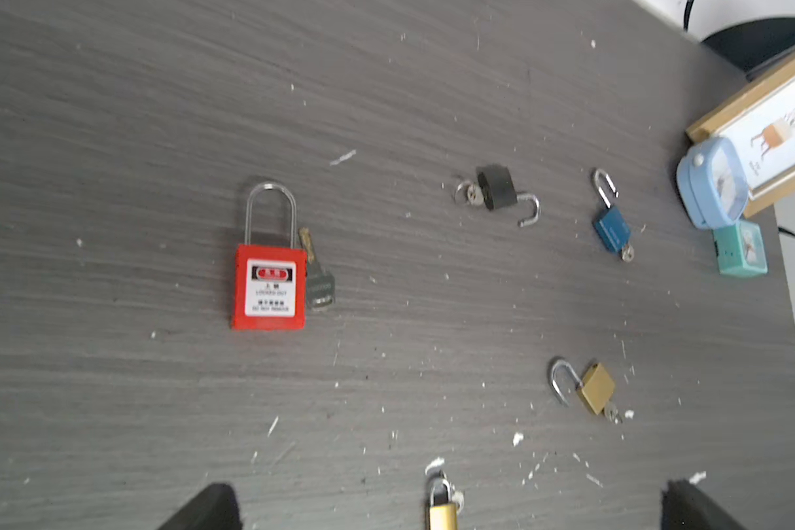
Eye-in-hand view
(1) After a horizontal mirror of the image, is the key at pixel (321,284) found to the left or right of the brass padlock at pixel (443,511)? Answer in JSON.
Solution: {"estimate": "right"}
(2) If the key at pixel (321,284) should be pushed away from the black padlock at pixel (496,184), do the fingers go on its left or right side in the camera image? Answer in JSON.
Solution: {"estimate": "right"}
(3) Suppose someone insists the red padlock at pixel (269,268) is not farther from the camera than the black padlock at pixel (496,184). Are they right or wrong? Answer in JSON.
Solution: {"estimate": "right"}
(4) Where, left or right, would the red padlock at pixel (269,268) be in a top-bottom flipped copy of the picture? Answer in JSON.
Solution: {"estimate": "left"}
